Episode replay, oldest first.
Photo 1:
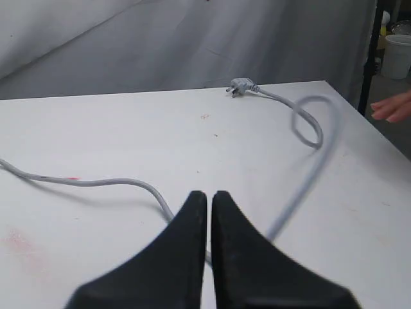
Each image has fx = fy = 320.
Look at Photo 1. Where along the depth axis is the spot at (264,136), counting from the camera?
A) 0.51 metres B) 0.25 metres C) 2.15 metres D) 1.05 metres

A) 0.51 metres

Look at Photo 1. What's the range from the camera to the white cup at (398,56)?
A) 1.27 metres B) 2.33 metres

B) 2.33 metres

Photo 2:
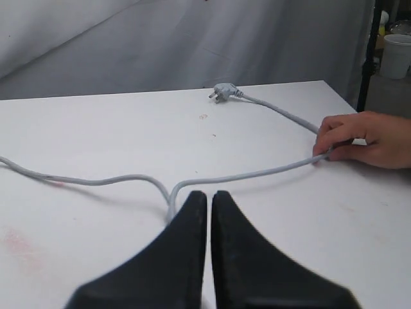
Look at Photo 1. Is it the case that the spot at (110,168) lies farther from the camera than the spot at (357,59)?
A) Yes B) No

B) No

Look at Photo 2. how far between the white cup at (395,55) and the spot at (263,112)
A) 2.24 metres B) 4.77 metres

A) 2.24 metres

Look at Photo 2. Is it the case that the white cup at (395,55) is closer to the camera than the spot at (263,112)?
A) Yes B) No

B) No

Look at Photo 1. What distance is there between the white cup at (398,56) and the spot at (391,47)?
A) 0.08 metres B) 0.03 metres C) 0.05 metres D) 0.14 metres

A) 0.08 metres

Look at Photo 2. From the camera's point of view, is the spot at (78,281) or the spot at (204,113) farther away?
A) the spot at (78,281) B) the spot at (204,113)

B) the spot at (204,113)

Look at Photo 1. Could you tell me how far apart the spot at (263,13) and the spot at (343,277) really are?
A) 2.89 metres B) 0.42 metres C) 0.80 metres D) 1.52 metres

C) 0.80 metres

